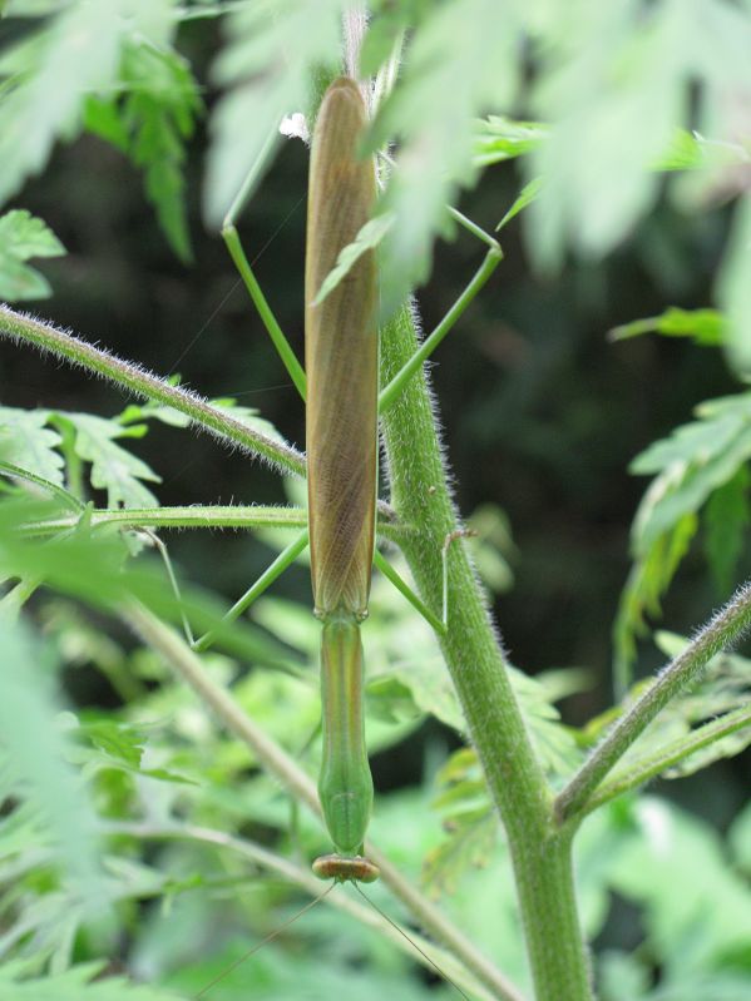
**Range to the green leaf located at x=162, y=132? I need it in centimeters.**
Its depth is about 24.0 centimeters.

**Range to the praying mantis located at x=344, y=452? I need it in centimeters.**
Its depth is about 18.0 centimeters.

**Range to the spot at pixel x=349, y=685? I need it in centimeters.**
Its depth is about 19.8 centimeters.

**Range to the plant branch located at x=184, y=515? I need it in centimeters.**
Its depth is about 17.0 centimeters.

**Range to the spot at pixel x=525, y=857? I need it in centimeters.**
Its depth is about 18.3 centimeters.

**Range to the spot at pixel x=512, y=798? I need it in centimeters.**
Its depth is about 18.2 centimeters.

